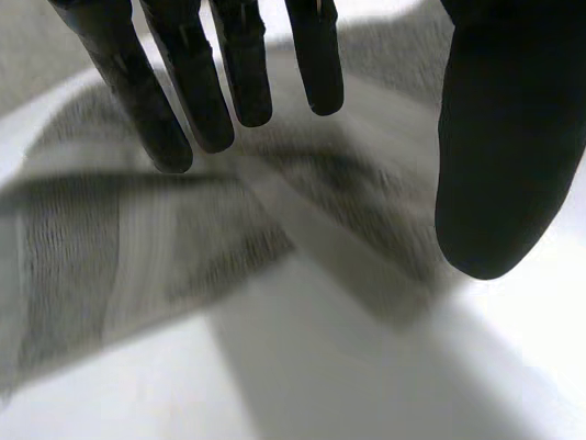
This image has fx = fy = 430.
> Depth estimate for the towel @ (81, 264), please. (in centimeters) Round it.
25 centimeters or so.
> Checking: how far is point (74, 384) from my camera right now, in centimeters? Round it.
21 centimeters, roughly.
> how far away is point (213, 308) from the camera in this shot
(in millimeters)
It's roughly 209 millimeters from the lens.
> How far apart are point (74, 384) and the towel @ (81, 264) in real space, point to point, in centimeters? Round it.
That's roughly 7 centimeters.
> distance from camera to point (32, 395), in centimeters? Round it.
Estimated at 21 centimeters.
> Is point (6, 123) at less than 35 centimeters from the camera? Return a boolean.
false
